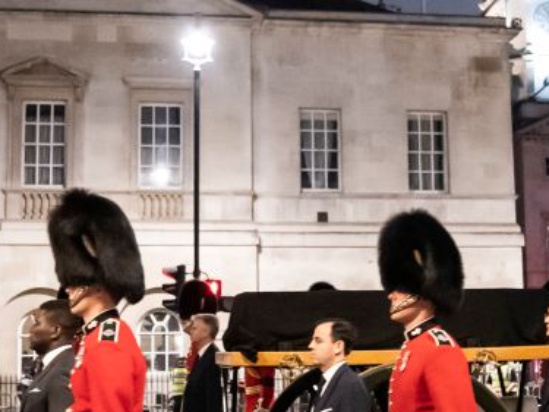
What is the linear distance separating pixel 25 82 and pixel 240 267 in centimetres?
653

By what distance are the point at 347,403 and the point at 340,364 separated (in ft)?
0.87

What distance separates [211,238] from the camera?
73.4 feet

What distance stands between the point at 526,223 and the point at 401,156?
17415mm

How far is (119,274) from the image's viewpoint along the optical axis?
4.13 meters

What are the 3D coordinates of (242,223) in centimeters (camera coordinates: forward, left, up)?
(2254, 73, -42)

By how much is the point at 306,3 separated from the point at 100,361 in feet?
81.1

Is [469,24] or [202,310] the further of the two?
[469,24]

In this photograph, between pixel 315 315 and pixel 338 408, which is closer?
pixel 338 408

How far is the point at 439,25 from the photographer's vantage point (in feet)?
79.7

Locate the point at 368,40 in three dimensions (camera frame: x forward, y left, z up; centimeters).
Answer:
(2422, -233, 406)

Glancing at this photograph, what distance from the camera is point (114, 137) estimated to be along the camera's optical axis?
23.0 m

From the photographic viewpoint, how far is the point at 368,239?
2316 centimetres

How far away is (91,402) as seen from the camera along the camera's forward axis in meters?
3.60

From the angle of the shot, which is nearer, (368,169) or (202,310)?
(202,310)

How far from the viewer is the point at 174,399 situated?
1292 cm

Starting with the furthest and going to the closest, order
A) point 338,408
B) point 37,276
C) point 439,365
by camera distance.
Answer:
point 37,276, point 338,408, point 439,365

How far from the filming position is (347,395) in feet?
16.6

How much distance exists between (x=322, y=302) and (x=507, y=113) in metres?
17.7

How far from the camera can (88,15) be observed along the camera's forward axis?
2340 cm

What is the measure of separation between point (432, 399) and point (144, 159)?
19531mm

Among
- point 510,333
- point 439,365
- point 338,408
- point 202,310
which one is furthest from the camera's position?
point 202,310

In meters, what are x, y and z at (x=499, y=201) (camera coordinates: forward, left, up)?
(23.73, -5.57, 0.11)
